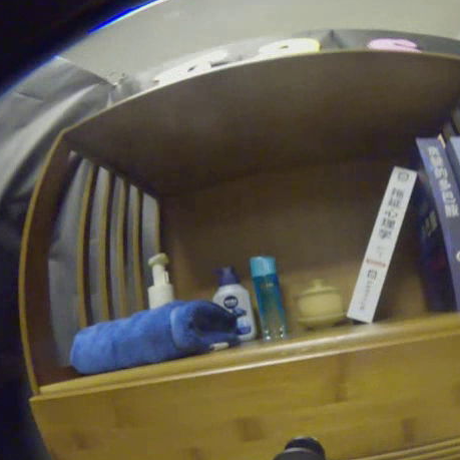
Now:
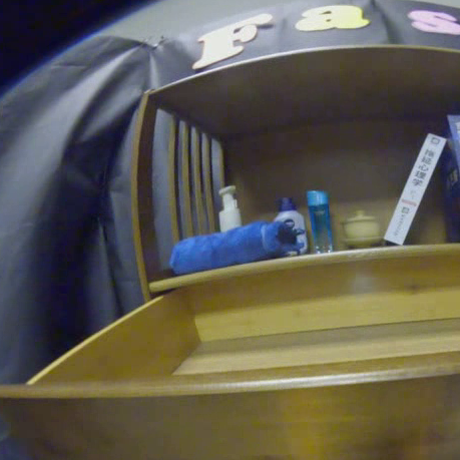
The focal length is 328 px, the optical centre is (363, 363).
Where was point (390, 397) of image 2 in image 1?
moved
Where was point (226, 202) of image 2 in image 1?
[157, 276]
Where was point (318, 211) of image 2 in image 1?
[265, 284]
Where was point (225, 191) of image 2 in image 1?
[155, 262]
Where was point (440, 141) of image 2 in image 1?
[409, 176]
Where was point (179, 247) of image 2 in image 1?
[80, 337]
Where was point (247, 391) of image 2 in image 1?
moved
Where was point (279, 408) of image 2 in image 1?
moved
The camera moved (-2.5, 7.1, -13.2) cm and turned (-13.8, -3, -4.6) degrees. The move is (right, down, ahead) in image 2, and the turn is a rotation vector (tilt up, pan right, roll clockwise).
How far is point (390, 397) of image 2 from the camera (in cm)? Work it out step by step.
In image 1: it moved, so can't triangulate
Estimated depth: about 11.6 cm
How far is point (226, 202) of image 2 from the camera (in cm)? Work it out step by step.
In image 1: (157, 276)
Lens distortion: too large to triangulate
Estimated depth: about 52.8 cm
